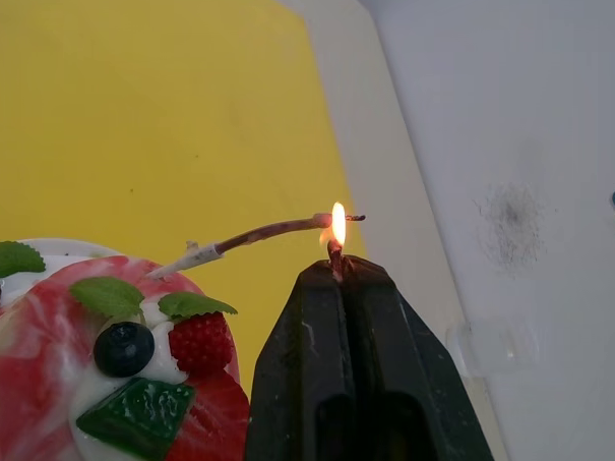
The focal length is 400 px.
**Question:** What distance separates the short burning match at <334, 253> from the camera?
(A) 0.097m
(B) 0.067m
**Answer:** A

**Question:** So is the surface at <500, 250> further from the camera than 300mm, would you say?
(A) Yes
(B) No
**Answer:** A

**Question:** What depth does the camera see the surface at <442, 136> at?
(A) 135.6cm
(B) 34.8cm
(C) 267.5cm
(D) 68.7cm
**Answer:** D

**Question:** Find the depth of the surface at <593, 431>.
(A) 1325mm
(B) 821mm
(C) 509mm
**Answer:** C

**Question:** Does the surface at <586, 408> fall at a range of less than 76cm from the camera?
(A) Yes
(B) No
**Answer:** A

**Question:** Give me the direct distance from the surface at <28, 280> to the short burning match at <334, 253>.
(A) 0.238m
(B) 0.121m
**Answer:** B

